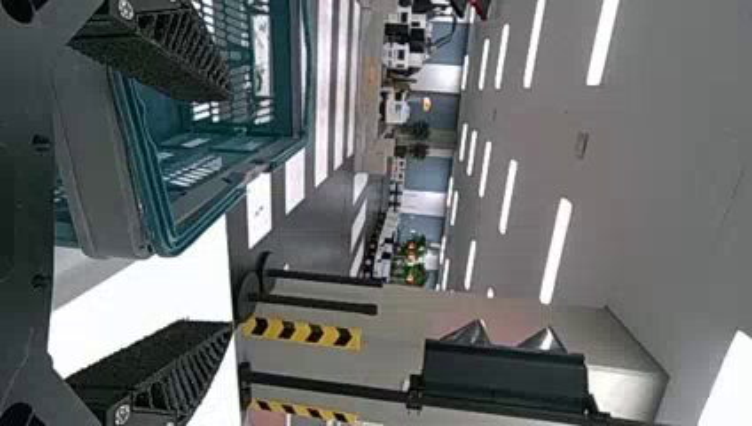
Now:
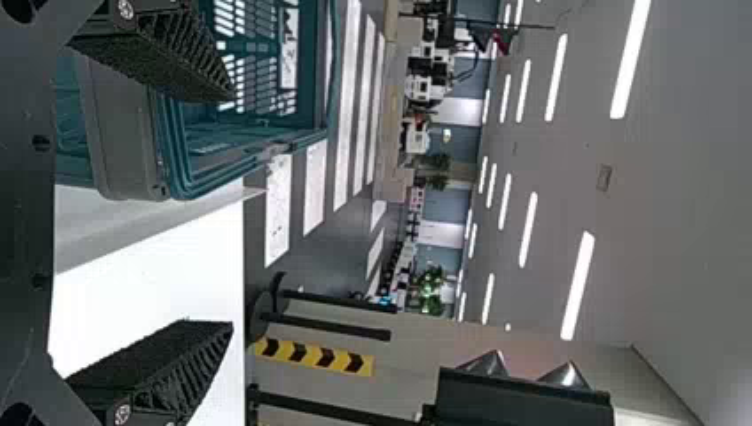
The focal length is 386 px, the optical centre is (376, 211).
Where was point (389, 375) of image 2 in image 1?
[377, 346]
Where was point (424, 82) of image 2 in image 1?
[402, 50]
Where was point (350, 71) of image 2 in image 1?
[325, 40]
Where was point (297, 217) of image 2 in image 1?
[278, 196]
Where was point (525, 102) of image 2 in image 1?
[504, 68]
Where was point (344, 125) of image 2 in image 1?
[322, 97]
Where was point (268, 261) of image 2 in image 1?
[252, 242]
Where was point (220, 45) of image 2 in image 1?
hidden
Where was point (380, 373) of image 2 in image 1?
[367, 345]
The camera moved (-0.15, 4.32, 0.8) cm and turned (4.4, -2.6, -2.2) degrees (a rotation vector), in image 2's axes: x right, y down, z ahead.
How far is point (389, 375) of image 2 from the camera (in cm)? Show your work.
Match in image 1: (377, 346)
Lens distortion: small
Without the rotation = (377, 346) rotated by (-4.4, 2.6, 2.2) degrees = (389, 381)
Parallax in y = 381 - 375 = 6 px, too small to triangulate
Depth by eye ~ 245.4 cm
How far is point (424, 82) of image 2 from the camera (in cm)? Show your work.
Match in image 1: (402, 50)
Lens distortion: small
Without the rotation = (402, 50) rotated by (-4.4, 2.6, 2.2) degrees = (424, 85)
Parallax in y = 85 - 82 = 3 px, too small to triangulate
Depth by eye ~ 861.4 cm
